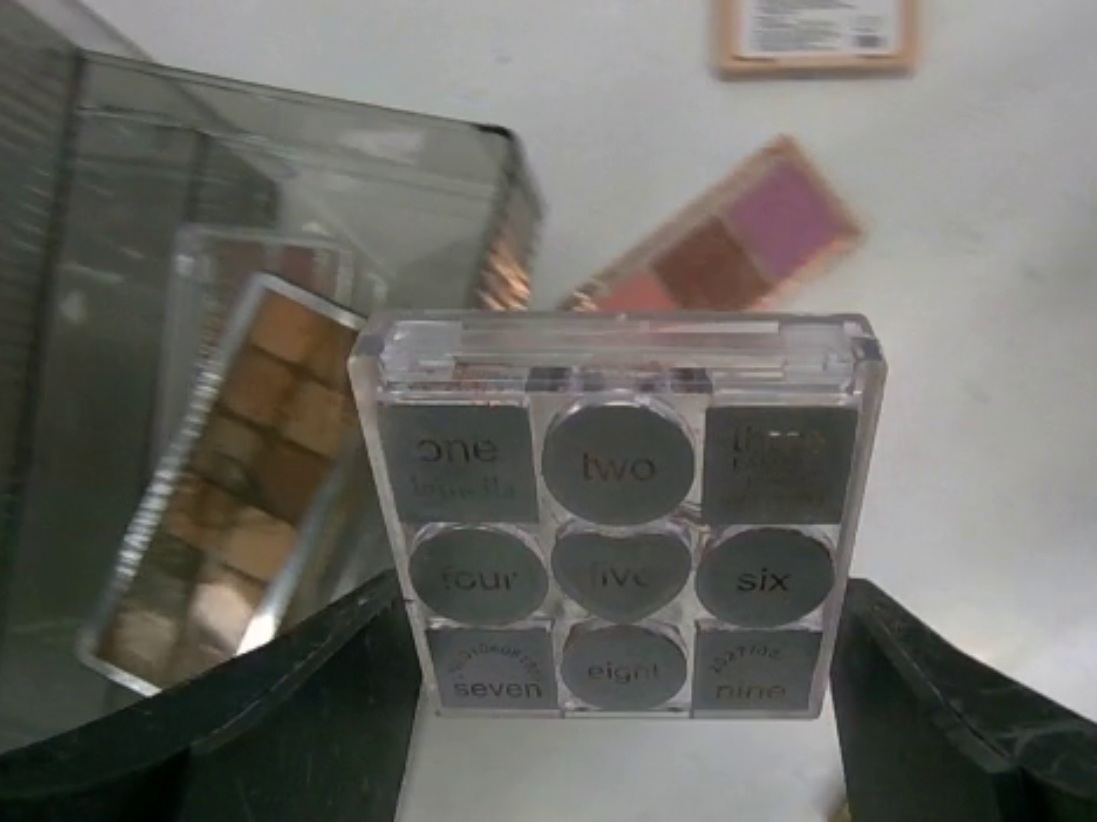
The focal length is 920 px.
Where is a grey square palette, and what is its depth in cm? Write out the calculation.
Location: (622, 495)
Edges: (386, 512), (857, 517)
Apparent span = √((857 − 386)² + (517 − 512)²) = 471 px
Actual span ≈ 5.9 cm
Depth = focal length × actual span ÷ apparent span = 920 × 5.9 ÷ 471 = 11.5 cm
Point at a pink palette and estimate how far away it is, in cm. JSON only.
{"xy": [767, 225], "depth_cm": 33.2}
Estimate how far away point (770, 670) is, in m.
0.13
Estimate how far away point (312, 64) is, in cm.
35.3
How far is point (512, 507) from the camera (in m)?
0.11
